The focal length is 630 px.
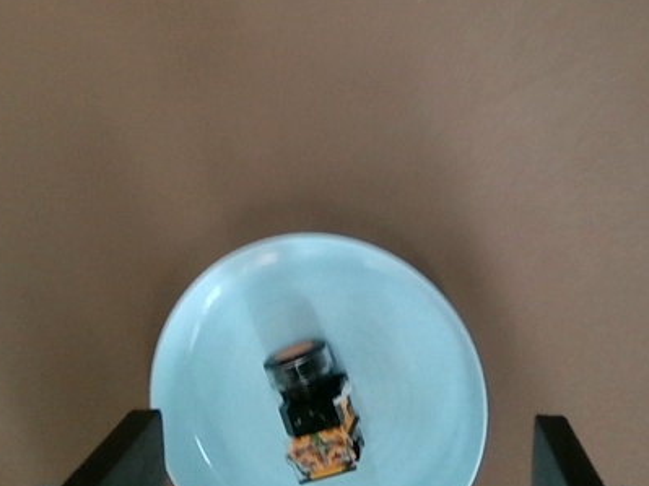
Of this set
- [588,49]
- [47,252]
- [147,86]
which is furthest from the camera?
[47,252]

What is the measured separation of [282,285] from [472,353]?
11.1 centimetres

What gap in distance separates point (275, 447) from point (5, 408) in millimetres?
172

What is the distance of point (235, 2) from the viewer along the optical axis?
1.162ft

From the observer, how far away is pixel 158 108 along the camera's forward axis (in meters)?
0.371

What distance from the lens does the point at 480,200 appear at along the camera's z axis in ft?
1.094

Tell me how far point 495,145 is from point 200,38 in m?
0.177

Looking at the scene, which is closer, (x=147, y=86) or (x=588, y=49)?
(x=588, y=49)

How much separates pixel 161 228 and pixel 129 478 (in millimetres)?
252

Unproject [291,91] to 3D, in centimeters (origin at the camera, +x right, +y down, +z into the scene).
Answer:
(-1.8, -8.5, 35.2)

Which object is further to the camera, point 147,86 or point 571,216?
point 147,86

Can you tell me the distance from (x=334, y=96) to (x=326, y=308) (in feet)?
0.385

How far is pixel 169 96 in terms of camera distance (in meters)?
0.369

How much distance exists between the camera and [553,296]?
1.081 ft

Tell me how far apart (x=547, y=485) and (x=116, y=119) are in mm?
322

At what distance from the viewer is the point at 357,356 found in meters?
0.354

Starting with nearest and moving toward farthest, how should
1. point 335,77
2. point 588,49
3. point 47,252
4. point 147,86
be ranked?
1. point 588,49
2. point 335,77
3. point 147,86
4. point 47,252

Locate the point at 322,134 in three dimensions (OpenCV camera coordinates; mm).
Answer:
(-1, -61, 350)

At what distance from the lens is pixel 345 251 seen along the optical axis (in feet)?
1.120

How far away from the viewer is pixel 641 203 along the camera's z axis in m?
0.314

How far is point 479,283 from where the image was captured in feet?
1.110

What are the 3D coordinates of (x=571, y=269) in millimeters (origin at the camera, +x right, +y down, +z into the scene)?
(132, 14, 326)

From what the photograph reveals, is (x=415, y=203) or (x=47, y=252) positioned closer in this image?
(x=415, y=203)
